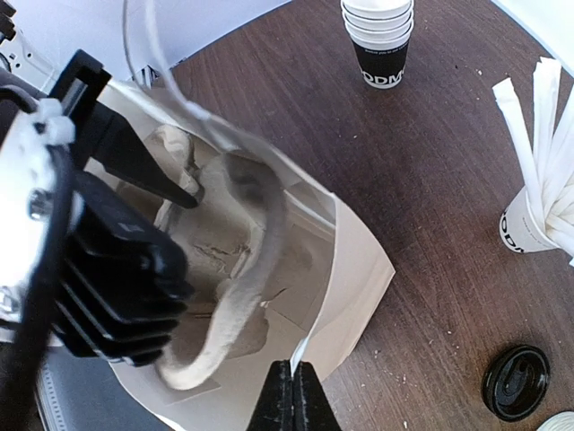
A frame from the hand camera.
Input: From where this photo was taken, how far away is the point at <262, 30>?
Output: Approximately 523 millimetres
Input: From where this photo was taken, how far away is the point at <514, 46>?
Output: Approximately 372 millimetres
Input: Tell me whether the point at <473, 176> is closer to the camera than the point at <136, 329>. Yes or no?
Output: No
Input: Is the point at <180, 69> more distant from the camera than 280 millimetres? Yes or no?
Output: Yes
